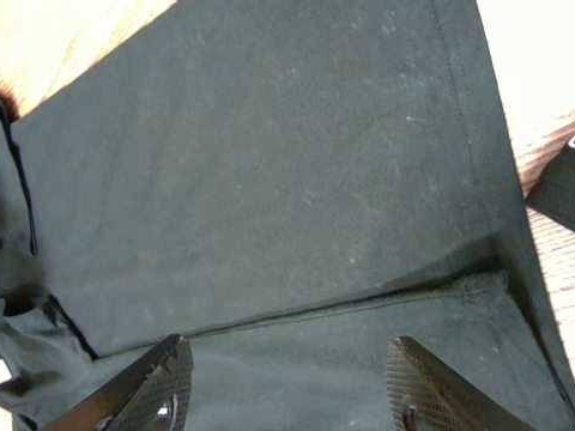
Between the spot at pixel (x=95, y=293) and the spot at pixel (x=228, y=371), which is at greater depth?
spot at pixel (x=95, y=293)
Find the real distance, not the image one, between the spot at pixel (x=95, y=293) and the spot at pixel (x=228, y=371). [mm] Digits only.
156
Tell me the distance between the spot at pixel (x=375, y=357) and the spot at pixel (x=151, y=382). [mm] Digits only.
207
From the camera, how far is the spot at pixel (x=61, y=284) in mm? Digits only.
394
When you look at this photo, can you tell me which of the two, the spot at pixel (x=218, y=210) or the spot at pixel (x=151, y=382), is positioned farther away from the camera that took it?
spot at pixel (x=218, y=210)
